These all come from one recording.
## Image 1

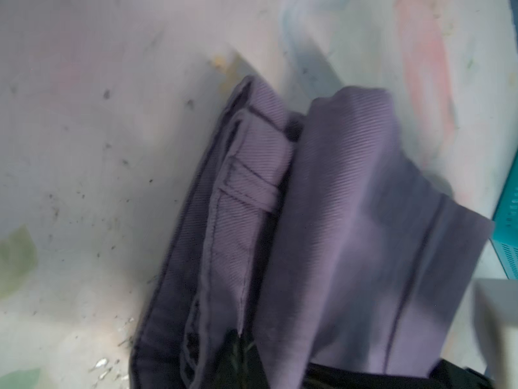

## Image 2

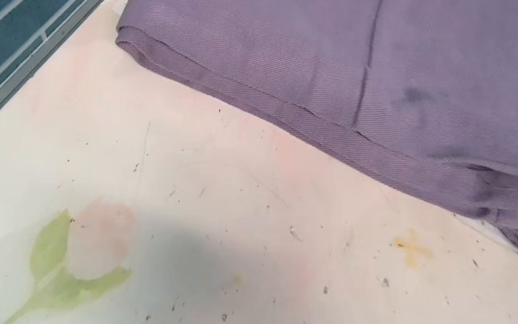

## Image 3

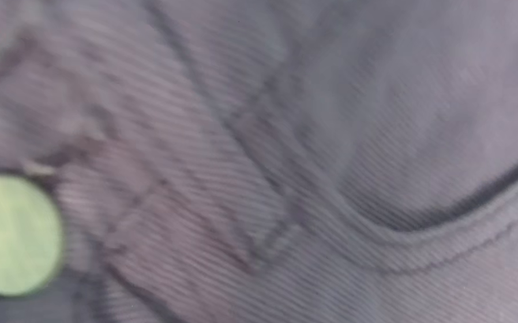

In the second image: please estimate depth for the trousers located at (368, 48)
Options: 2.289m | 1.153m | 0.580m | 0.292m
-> 0.292m
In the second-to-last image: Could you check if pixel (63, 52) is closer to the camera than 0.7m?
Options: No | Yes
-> Yes
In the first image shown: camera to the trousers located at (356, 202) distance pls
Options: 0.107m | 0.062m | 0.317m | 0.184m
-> 0.107m
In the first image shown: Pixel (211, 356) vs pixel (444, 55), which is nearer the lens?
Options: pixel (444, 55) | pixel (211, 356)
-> pixel (211, 356)
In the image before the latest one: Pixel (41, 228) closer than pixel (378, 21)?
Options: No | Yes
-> Yes
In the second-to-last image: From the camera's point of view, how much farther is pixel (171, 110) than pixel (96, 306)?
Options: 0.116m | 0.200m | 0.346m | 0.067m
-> 0.067m
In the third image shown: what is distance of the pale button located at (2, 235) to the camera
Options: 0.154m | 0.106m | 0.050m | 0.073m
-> 0.073m
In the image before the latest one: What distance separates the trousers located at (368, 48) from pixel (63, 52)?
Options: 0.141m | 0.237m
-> 0.237m
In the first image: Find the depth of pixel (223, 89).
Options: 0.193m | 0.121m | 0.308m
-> 0.121m
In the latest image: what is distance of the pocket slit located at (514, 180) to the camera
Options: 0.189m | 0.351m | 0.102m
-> 0.102m
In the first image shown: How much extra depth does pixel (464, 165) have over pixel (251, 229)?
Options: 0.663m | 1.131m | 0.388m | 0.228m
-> 0.228m
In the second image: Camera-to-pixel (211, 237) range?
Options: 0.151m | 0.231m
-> 0.231m
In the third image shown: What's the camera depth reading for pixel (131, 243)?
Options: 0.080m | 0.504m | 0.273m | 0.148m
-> 0.080m
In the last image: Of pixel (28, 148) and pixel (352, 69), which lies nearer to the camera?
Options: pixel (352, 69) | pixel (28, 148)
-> pixel (28, 148)
